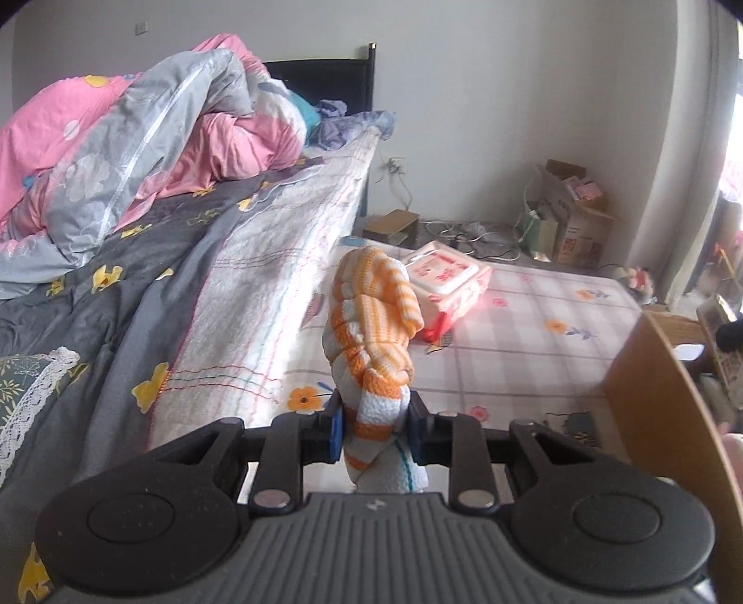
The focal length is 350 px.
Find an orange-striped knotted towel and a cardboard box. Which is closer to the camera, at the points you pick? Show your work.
Orange-striped knotted towel: pixel (375, 317), depth ≈ 13.8 cm
Cardboard box: pixel (586, 223), depth ≈ 149.3 cm
Comparison: 13.8 < 149.3
Closer: orange-striped knotted towel
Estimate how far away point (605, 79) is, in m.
1.278
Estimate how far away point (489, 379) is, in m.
0.386
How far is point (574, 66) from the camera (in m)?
1.283
